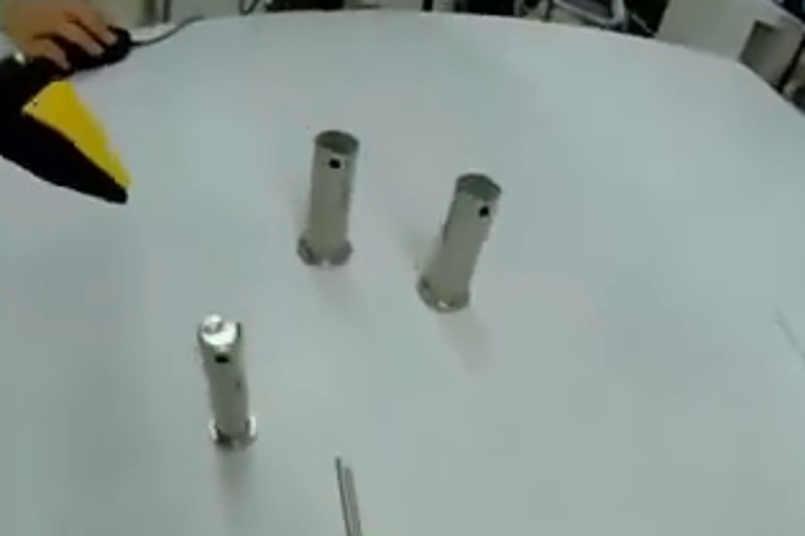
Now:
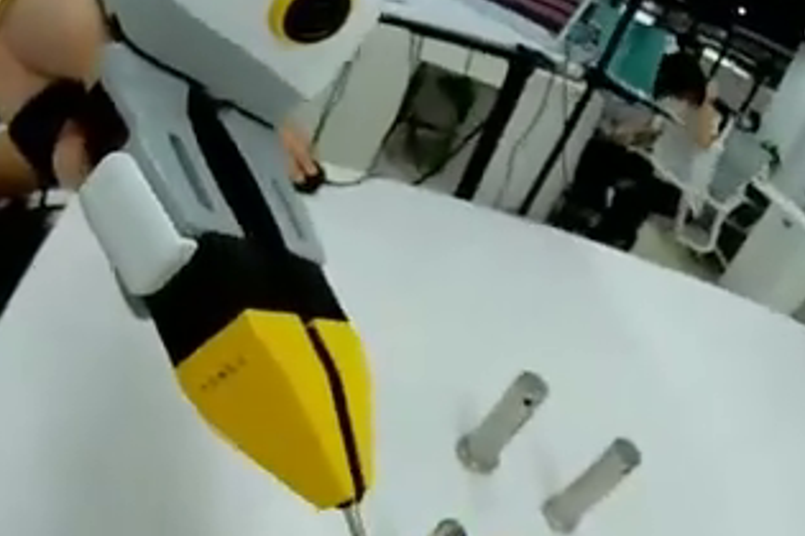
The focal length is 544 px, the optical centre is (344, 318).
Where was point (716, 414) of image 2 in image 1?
[641, 150]
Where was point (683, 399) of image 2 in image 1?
[594, 140]
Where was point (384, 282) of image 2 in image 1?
[205, 110]
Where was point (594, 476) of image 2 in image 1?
[453, 229]
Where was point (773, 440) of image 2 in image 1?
[719, 169]
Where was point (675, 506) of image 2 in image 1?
[604, 253]
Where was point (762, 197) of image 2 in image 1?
out of view
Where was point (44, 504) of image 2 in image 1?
out of view
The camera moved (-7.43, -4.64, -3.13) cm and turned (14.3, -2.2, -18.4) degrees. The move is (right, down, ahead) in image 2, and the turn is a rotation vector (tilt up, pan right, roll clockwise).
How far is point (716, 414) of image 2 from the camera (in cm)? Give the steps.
In image 1: (641, 150)
Lens distortion: too large to triangulate
Depth by eye ≈ 41.8 cm
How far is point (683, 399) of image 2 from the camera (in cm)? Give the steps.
In image 1: (594, 140)
Lens distortion: too large to triangulate
Depth by eye ≈ 41.5 cm
